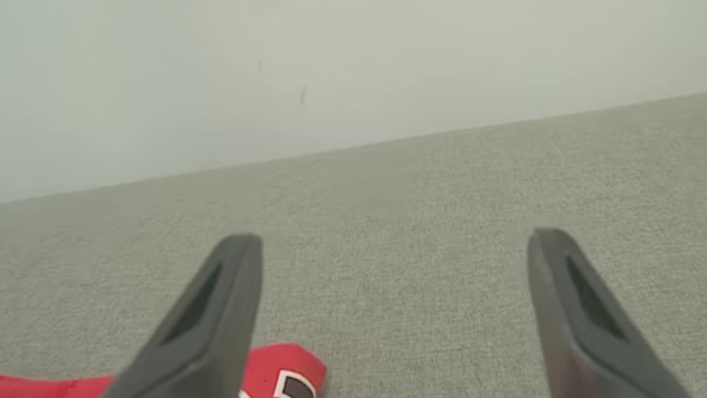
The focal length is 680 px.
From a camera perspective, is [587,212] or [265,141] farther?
[265,141]

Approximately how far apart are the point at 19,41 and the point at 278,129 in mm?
253

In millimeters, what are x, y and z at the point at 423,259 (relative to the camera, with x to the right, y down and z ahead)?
(35, 30, 333)

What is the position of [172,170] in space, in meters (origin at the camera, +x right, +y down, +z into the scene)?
(-0.184, -0.030, 0.716)

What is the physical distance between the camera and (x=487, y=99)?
0.646m

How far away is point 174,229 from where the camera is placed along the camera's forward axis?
421mm

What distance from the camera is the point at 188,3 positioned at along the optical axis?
0.640 metres

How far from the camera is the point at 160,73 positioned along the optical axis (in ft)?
2.204

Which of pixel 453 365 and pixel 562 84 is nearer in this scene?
pixel 453 365

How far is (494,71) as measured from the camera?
0.634 meters

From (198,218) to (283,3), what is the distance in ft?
0.913

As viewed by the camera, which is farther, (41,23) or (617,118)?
(41,23)

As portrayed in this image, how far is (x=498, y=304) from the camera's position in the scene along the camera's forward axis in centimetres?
29.0

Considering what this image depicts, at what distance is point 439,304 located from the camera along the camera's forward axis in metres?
0.298

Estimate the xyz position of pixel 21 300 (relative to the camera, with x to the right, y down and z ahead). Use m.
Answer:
(-0.179, 0.055, 0.379)

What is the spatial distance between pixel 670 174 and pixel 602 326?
0.313 m

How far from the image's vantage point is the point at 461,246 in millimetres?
336

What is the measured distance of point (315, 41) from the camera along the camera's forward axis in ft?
2.104

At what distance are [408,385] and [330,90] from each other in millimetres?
440

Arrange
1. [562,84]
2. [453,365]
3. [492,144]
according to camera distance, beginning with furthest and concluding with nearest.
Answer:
[562,84] > [492,144] > [453,365]

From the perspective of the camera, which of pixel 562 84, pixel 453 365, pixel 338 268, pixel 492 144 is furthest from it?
pixel 562 84

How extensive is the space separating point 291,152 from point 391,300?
0.405 meters
